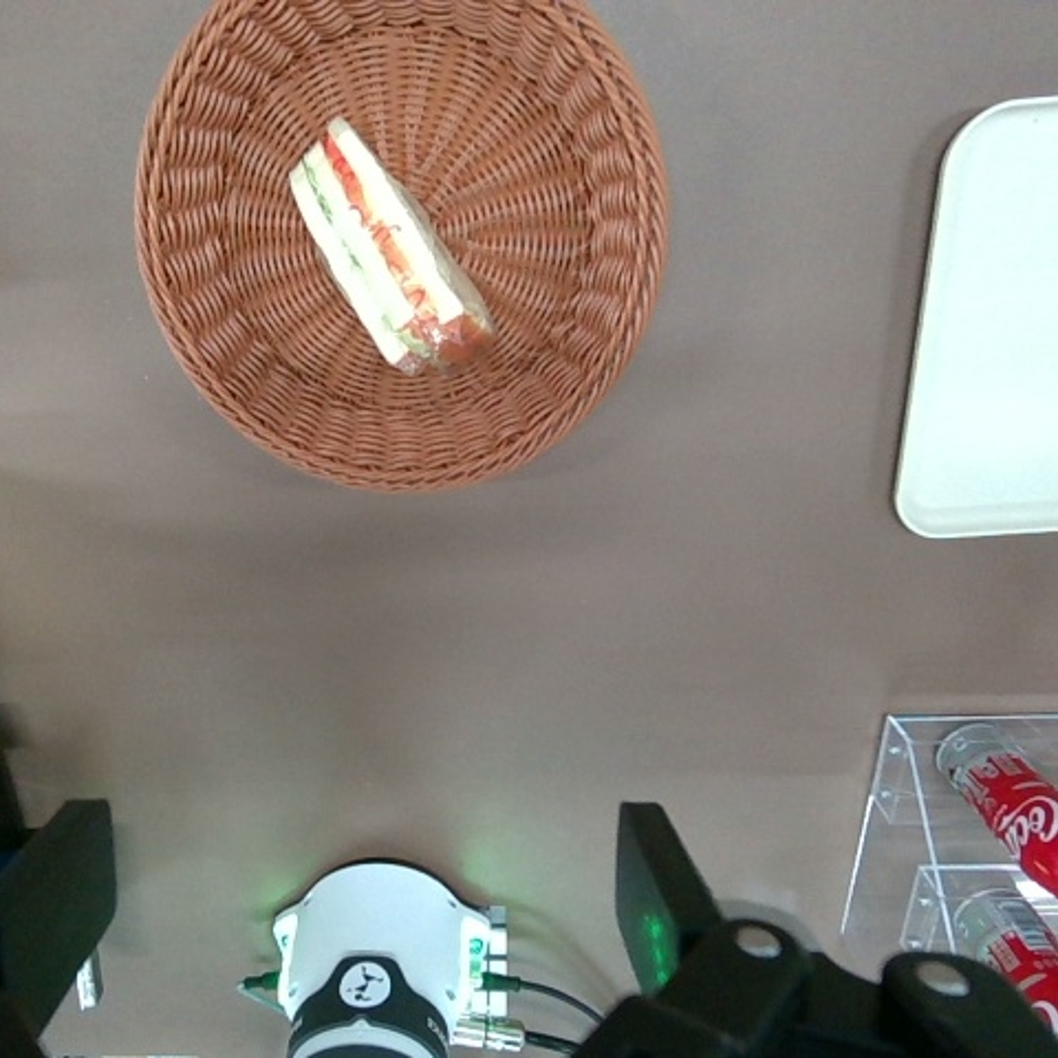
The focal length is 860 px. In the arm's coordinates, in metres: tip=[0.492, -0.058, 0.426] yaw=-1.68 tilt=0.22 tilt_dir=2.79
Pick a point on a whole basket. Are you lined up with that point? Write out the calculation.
Whole basket: pixel (501, 109)
Spot straight below the gripper: (445, 383)
Gap right in the picture ≈ 0.033 m
Gap up in the picture ≈ 0.157 m
Picture right, in the arm's axes = (cos(yaw), sin(yaw)) = (cos(-1.68), sin(-1.68)) = (-0.109, -0.994)
Picture up, in the arm's axes = (-sin(yaw), cos(yaw)) = (0.994, -0.109)
Move = gap right × picture right + gap up × picture up = 0.033 × (-0.109, -0.994) + 0.157 × (0.994, -0.109) = (0.152, -0.050) m
Target = tip + move = (0.492, -0.058) + (0.152, -0.050) = (0.644, -0.108) m
Distance to move = √(0.152² + (-0.050)²) = 0.160 m
Lined up (within 0.02 m)? 0.160 ≥ 0.02, so no
